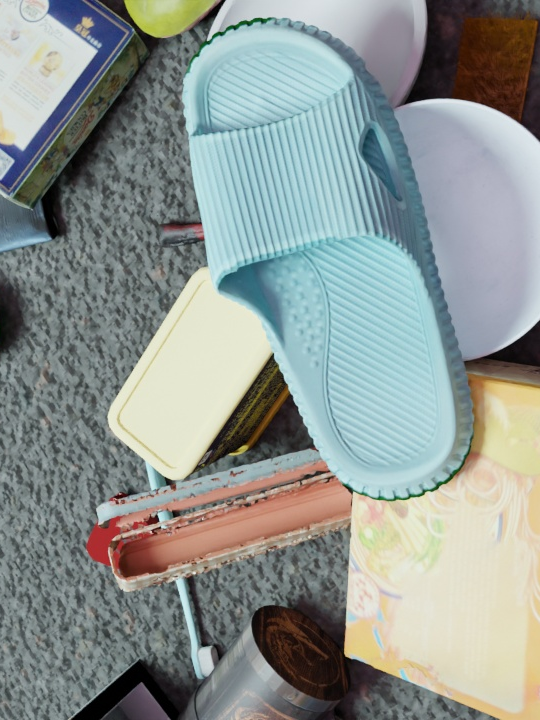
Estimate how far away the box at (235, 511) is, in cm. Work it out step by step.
Opposite edges: (88, 553), (345, 487)
True size ≈ 17.1 cm
Size in the image = √((345 - 88)² + (553 - 487)²) = 265 px
Focal length ≈ 920 px
Depth = focal length × true size / size in the image = 920 × 17.1 / 265 = 59.4 cm
